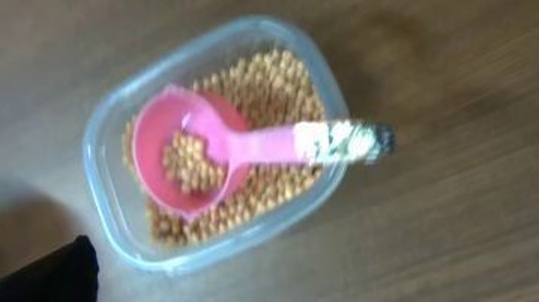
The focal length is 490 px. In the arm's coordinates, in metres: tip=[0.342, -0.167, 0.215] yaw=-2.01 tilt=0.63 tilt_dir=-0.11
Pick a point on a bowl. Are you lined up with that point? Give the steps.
Bowl: pixel (252, 33)
Spot straight below the gripper: (416, 200)
Gap right in the image ≈ -0.088 m
Gap up in the image ≈ 0.097 m
Image right, in the arm's axes = (cos(yaw), sin(yaw)) = (cos(-2.01), sin(-2.01)) = (-0.425, -0.905)
Image up, in the arm's axes = (-sin(yaw), cos(yaw)) = (0.905, -0.425)
Move = gap right × image right + gap up × image up = -0.088 × (-0.425, -0.905) + 0.097 × (0.905, -0.425) = (0.125, 0.038) m
New position = tip + move = (0.342, -0.167) + (0.125, 0.038) = (0.467, -0.129) m
Distance to move = √(0.125² + 0.038²) = 0.131 m
Lined up (within 0.02 m)? 0.131 ≥ 0.02, so no
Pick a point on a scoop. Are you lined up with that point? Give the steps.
Scoop: pixel (343, 141)
Spot straight below the gripper: (416, 200)
Gap right in the image ≈ -0.031 m
Gap up in the image ≈ 0.033 m
Image right, in the arm's axes = (cos(yaw), sin(yaw)) = (cos(-2.01), sin(-2.01)) = (-0.425, -0.905)
Image up, in the arm's axes = (-sin(yaw), cos(yaw)) = (0.905, -0.425)
Move = gap right × image right + gap up × image up = -0.031 × (-0.425, -0.905) + 0.033 × (0.905, -0.425) = (0.043, 0.014) m
New position = tip + move = (0.342, -0.167) + (0.043, 0.014) = (0.385, -0.153) m
Distance to move = √(0.043² + 0.014²) = 0.045 m
Lined up (within 0.02 m)? 0.045 ≥ 0.02, so no
